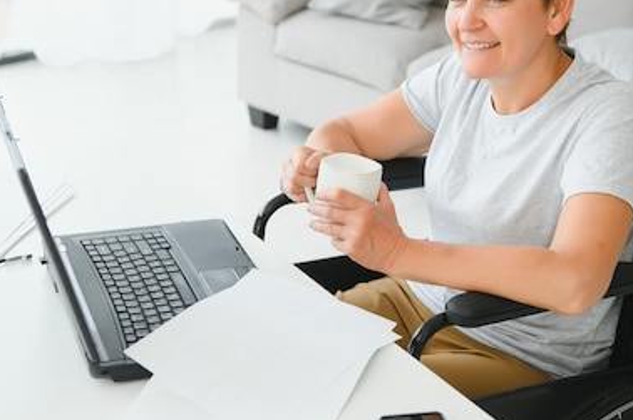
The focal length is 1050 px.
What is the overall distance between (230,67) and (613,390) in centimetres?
321

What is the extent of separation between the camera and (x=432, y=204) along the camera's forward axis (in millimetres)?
1703

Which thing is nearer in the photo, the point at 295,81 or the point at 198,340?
the point at 198,340

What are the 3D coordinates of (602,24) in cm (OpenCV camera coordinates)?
(89, -58, 328)

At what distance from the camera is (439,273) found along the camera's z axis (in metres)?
1.42

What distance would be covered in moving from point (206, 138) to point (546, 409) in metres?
2.37

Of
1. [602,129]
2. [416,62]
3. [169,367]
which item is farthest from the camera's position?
[416,62]

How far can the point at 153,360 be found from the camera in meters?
1.24

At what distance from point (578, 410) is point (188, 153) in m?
2.30

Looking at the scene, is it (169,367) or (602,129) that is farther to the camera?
(602,129)

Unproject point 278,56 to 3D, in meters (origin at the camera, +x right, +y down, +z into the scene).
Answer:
(-0.13, -0.53, 3.63)

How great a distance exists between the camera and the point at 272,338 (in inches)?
51.3

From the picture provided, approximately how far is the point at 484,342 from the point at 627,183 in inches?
13.9

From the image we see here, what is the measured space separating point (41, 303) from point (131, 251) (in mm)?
160

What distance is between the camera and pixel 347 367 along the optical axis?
1.27m

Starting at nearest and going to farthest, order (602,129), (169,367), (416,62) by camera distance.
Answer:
(169,367) → (602,129) → (416,62)

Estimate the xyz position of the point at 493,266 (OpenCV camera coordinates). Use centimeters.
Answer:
(23, 8, 140)

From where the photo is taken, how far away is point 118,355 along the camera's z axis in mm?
1253

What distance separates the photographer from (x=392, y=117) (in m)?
1.81

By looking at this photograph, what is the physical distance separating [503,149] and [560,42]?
7.5 inches

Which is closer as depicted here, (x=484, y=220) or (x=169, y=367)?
(x=169, y=367)

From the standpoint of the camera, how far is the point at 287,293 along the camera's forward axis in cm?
141

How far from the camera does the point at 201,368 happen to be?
1237mm
